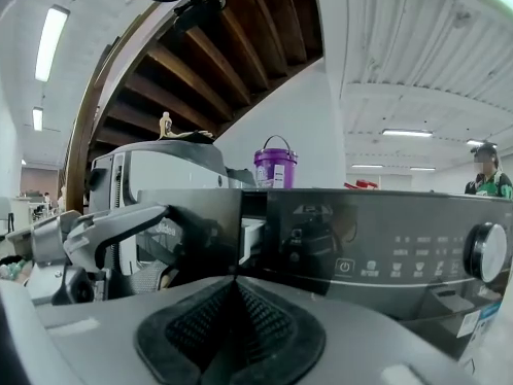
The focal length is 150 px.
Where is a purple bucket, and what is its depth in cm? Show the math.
Pixel: (276, 164)
Endpoints: (254, 161), (296, 161)
Size in pixels = 296 - 254 = 42 px
Real size ≈ 15.2 cm
Distance from the camera = focal length × real size / size in pixels = 150 × 15.2 / 42 = 54.3 cm
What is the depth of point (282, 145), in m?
1.60
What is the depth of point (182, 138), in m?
0.67
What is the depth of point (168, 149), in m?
0.52
